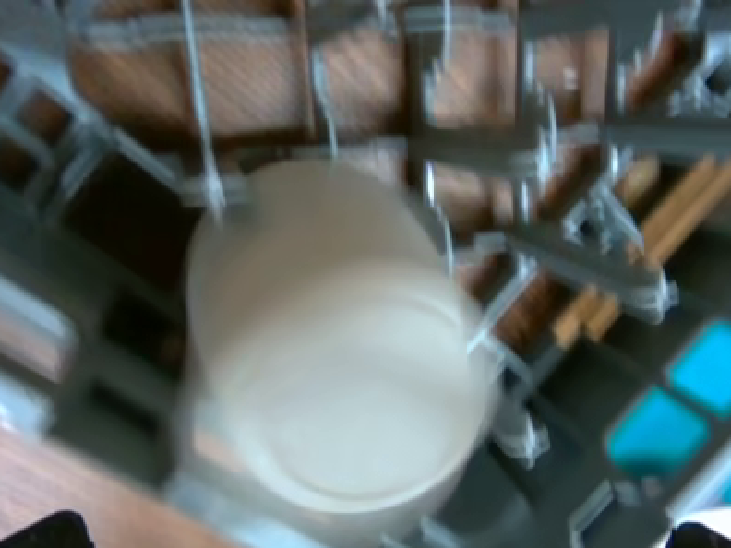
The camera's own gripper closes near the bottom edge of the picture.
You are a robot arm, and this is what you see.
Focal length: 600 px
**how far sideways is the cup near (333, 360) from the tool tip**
left 1.0 centimeters

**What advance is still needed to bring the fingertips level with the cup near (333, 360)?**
around 4.6 centimeters

